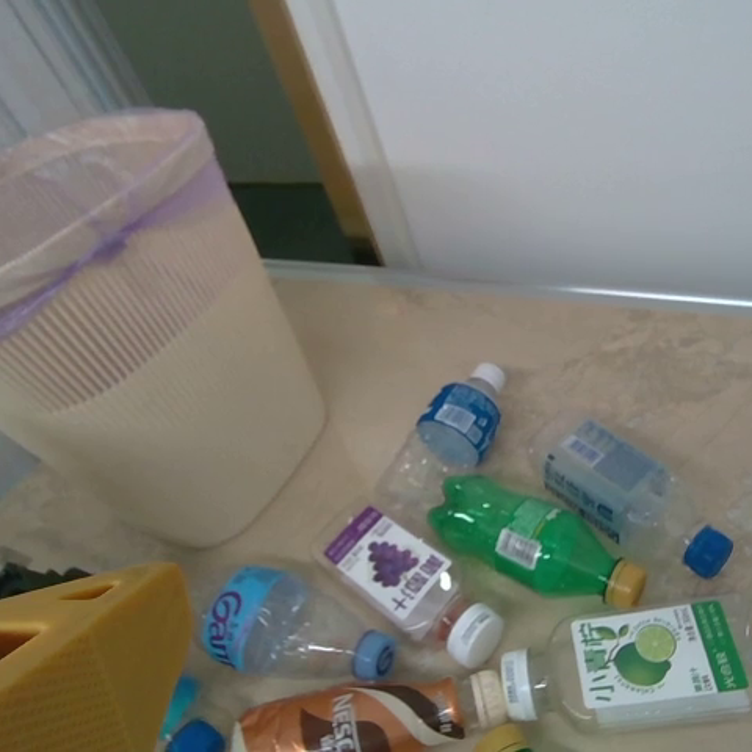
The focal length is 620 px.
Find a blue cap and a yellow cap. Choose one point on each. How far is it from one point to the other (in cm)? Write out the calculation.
Blue cap: pixel (708, 552), depth ≈ 40.4 cm
Yellow cap: pixel (624, 588), depth ≈ 39.5 cm
Gap in the image plane ≈ 6.2 cm
Depth gap = 40.4 - 39.5 = 0.9 cm
Total distance = √(gap in the image plane² + depth gap²) = √(6.2² + 0.9²) = 6.3 cm
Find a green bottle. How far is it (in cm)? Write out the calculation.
Location: (530, 539)
Opposite edges: (445, 498), (638, 594)
Apparent size = √((638 - 445)² + (594 - 498)²) = 216 px
Real size ≈ 15.2 cm
Depth = focal length · real size / apparent size = 620 · 15.2 / 216 = 43.6 cm
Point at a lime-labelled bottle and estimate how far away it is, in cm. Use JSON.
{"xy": [674, 665], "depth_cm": 35.7}
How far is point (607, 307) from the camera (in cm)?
66.3
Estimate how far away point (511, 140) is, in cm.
69.0
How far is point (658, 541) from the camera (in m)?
0.427
